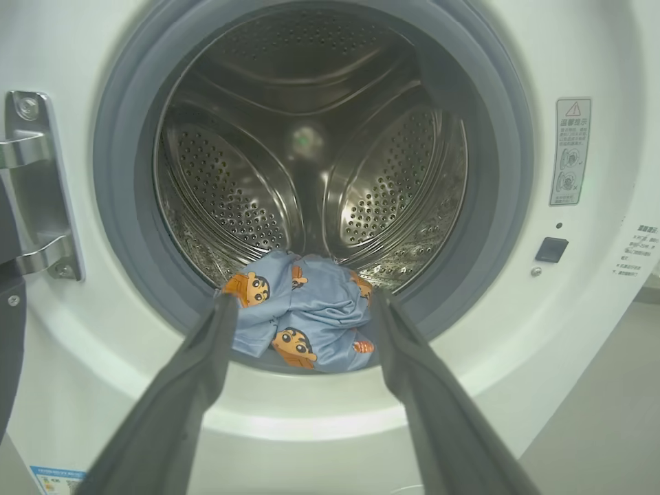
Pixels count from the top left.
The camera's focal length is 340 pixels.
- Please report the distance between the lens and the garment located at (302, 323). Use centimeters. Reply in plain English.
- The garment located at (302, 323) has a depth from the camera of 30.0 cm.
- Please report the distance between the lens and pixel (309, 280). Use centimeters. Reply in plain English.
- Pixel (309, 280) has a depth from the camera of 33.7 cm.
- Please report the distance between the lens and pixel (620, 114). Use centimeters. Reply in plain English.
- Pixel (620, 114) has a depth from the camera of 24.5 cm.
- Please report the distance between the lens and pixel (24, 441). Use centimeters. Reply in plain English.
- Pixel (24, 441) has a depth from the camera of 31.7 cm.
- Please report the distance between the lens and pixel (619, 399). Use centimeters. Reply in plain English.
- Pixel (619, 399) has a depth from the camera of 82.6 cm.
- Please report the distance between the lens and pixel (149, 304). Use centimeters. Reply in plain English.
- Pixel (149, 304) has a depth from the camera of 28.3 cm.
